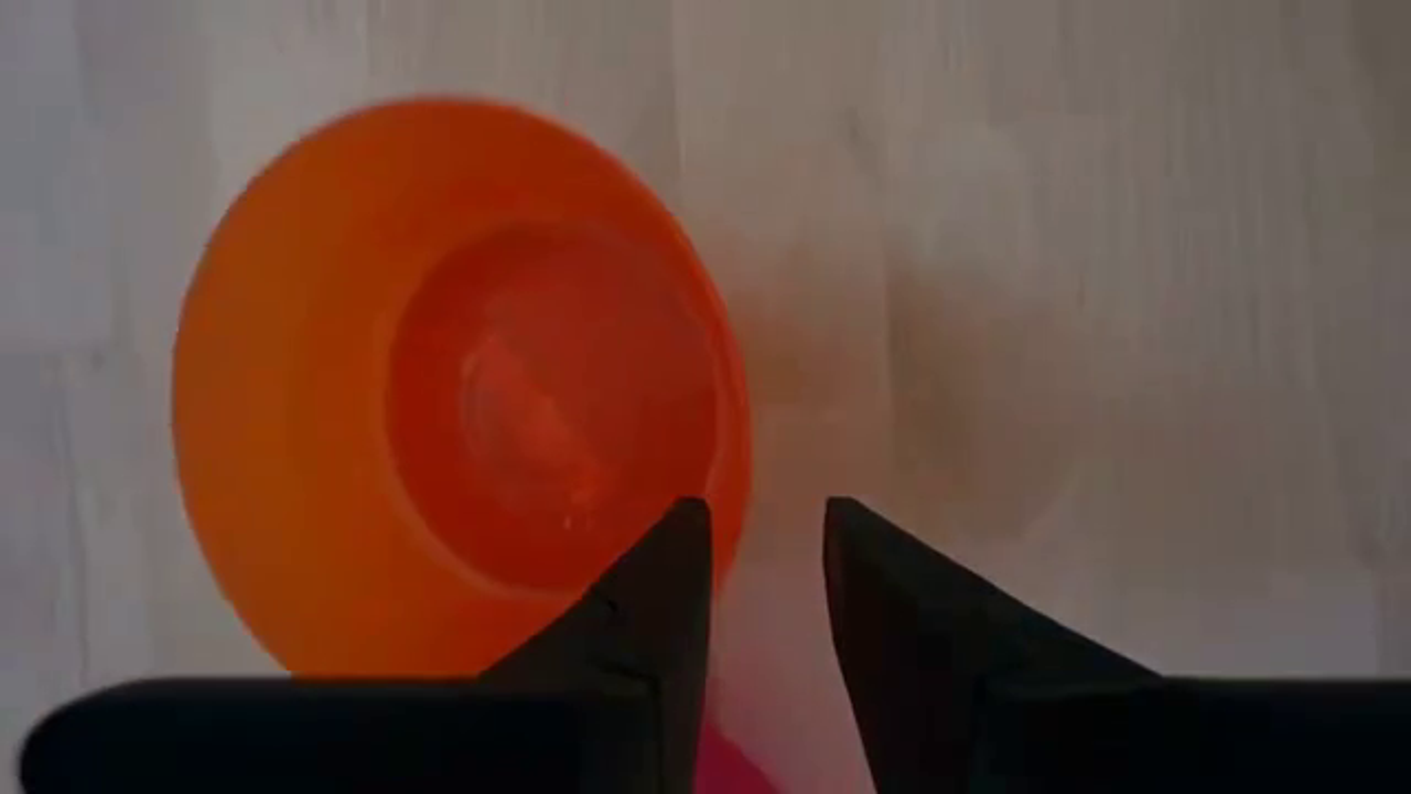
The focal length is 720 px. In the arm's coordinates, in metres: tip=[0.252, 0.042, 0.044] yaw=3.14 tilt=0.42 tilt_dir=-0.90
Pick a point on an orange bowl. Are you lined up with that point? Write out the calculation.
Orange bowl: pixel (461, 508)
Going straight down, the gripper lands at: (820, 482)
Offset right in the picture ≈ -0.088 m
Offset up in the picture ≈ -0.008 m
Picture right, in the arm's axes = (cos(yaw), sin(yaw)) = (cos(3.14), sin(3.14)) = (-1.000, 0.002)
Picture up, in the arm's axes = (-sin(yaw), cos(yaw)) = (-0.002, -1.000)
Move = offset right * picture right + offset up * picture up = -0.088 * (-1.000, 0.002) + (-0.008) * (-0.002, -1.000) = (0.088, 0.008) m
Target = tip + move = (0.252, 0.042) + (0.088, 0.008) = (0.340, 0.050) m
Distance to move = sqrt(0.088^2 + 0.008^2) = 0.088 m
Lined up (within 0.02 m)? 0.088 >= 0.02, so no
